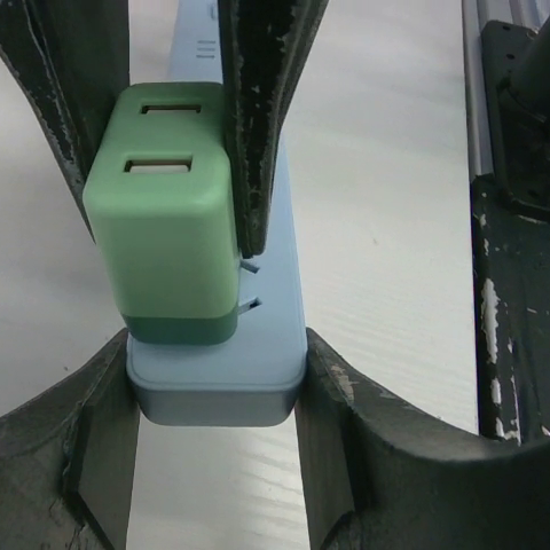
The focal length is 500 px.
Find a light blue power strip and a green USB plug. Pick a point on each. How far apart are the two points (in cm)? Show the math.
Light blue power strip: at (227, 384), depth ≈ 11.3 cm
Green USB plug: at (159, 180), depth ≈ 8.6 cm
Offset across the image ≈ 4.3 cm
Depth offset = 11.3 − 8.6 = 2.7 cm
Total distance = √(offset across the image² + depth offset²) = √(4.3² + 2.7²) = 5.1 cm
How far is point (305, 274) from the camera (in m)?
0.240
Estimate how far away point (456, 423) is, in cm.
20.7
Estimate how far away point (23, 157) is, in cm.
26.1
